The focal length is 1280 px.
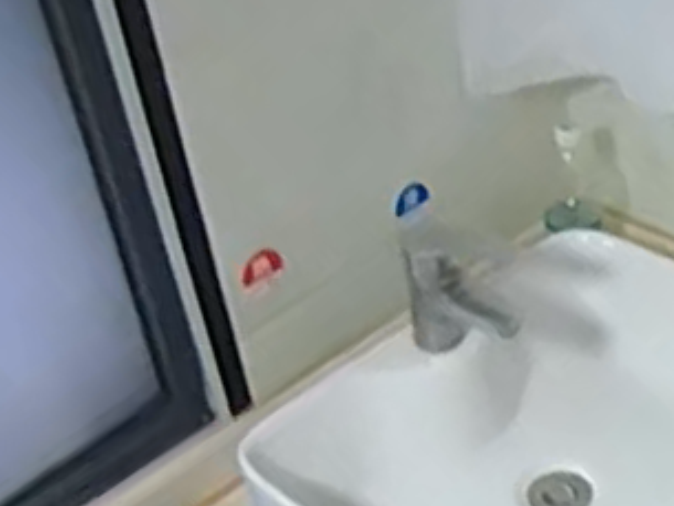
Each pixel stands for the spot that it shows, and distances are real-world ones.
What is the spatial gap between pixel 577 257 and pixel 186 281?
1.385 feet

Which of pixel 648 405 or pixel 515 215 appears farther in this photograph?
pixel 515 215

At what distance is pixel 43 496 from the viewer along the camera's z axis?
1.349 metres

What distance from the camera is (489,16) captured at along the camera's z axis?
143.6 centimetres

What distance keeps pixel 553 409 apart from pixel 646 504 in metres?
0.144

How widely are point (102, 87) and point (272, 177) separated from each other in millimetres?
202

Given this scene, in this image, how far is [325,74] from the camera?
143.2cm

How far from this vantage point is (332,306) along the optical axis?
4.829 ft

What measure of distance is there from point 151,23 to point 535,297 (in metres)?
0.490

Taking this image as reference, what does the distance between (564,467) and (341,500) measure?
0.231 meters

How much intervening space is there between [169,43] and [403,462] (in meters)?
0.492

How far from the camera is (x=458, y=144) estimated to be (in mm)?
1462

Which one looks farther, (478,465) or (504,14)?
(504,14)

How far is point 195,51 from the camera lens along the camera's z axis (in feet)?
4.486

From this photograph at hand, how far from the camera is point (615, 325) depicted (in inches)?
53.14

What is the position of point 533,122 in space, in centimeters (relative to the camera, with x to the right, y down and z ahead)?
(22.5, -14.9, 146.3)

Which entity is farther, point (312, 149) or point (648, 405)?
point (312, 149)

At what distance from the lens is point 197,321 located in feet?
4.573

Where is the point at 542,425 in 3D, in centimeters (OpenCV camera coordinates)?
(21.5, 18.1, 132.6)

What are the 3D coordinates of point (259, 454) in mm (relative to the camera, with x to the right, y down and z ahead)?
(-73, 192, 1230)

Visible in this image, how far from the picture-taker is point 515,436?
4.353ft
